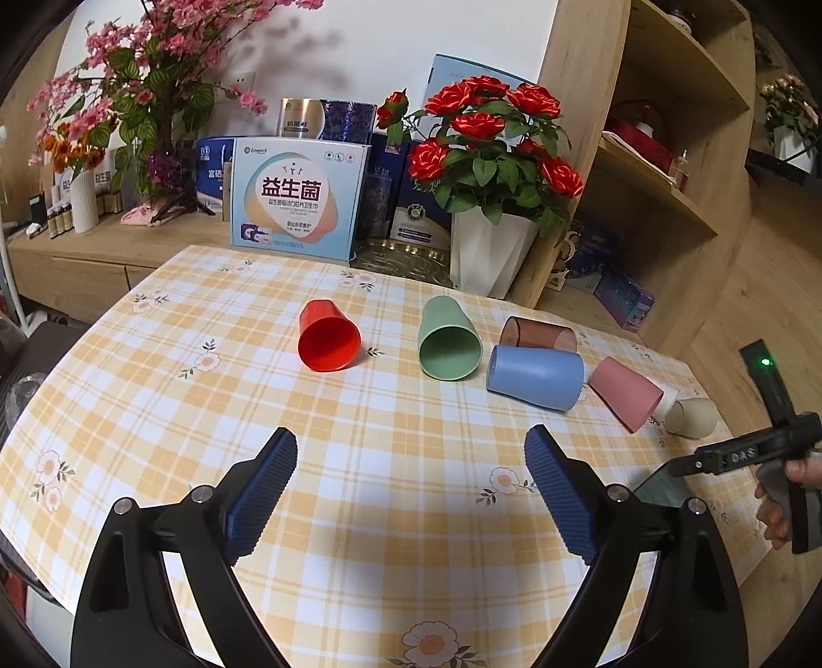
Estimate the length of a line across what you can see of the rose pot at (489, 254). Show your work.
True size ≈ 13.5 cm
Edges: (451, 245), (522, 261)
Size in the image = √((522 − 451)² + (261 − 245)²) = 73 px
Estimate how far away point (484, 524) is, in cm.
22.8
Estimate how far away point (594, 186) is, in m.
0.72
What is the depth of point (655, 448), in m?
0.34
